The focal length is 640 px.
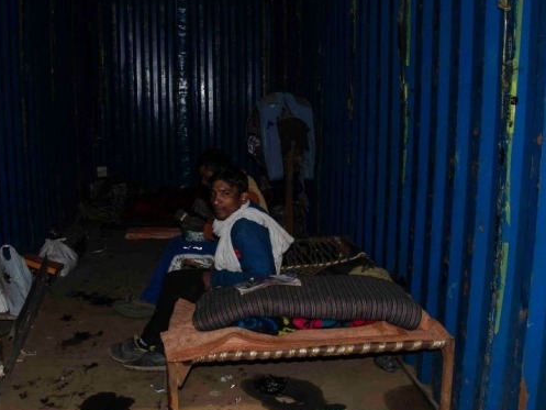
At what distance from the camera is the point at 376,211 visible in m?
5.17

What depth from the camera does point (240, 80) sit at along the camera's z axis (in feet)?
36.3

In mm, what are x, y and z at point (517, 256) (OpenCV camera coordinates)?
(1134, 239, 3075)

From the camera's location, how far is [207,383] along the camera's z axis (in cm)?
431

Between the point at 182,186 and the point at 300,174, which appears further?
the point at 182,186

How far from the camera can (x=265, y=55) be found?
11003mm

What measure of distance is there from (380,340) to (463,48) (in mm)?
1615

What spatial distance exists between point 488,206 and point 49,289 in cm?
451

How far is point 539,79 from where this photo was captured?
2790 millimetres

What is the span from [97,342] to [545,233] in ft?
11.4

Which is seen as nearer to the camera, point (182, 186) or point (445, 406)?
point (445, 406)

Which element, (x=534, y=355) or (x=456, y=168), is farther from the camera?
(x=456, y=168)

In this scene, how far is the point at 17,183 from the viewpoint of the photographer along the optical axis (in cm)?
663

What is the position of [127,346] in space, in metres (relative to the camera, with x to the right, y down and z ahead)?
(-1.05, 1.02, 4.59)

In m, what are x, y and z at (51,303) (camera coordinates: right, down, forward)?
(-2.06, 0.92, 5.84)

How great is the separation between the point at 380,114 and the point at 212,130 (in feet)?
21.2

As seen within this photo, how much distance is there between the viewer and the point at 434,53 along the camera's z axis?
3.87 m

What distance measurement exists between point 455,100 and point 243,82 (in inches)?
307

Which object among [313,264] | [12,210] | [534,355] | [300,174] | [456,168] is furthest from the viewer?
[300,174]

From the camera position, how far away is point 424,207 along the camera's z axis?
410 centimetres

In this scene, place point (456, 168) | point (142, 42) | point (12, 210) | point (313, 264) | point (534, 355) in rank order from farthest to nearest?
point (142, 42), point (12, 210), point (313, 264), point (456, 168), point (534, 355)

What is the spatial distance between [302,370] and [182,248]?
5.15 feet

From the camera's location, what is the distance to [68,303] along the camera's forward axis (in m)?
5.86
